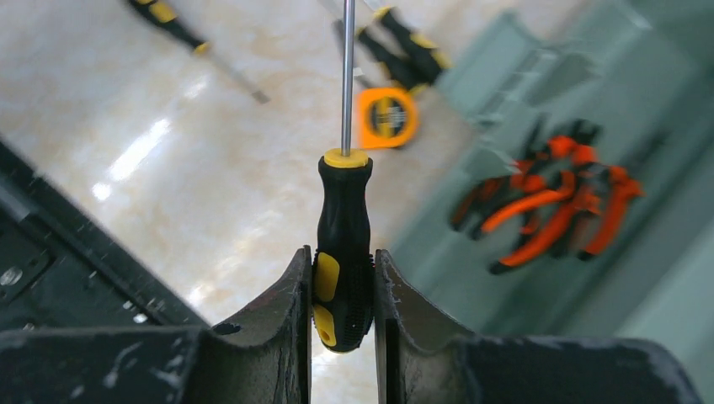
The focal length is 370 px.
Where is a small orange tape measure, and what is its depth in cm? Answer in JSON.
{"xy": [385, 116], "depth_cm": 35.4}
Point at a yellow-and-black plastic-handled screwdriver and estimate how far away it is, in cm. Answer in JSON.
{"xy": [342, 210], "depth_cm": 12.4}
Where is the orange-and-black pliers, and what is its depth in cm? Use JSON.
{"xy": [547, 198], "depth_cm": 34.8}
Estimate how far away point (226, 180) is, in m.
0.365
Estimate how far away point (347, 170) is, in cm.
12.3
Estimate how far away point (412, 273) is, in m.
0.378
